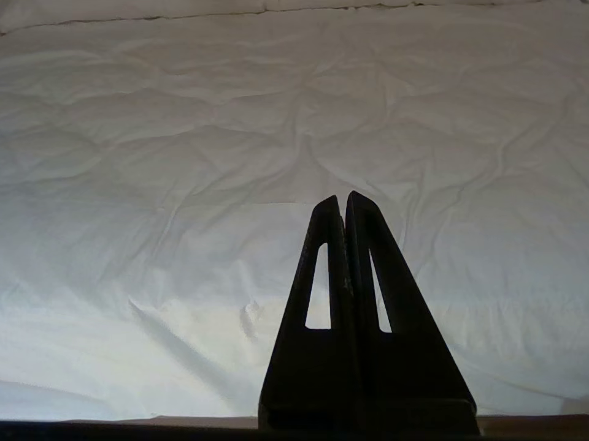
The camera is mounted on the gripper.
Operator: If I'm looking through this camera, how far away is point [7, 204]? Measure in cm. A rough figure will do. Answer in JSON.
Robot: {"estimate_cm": 53}
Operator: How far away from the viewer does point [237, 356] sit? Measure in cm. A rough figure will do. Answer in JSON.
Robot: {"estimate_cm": 45}
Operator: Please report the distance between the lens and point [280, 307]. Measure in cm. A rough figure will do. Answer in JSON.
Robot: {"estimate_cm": 43}
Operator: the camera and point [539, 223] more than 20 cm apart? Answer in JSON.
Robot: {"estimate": true}
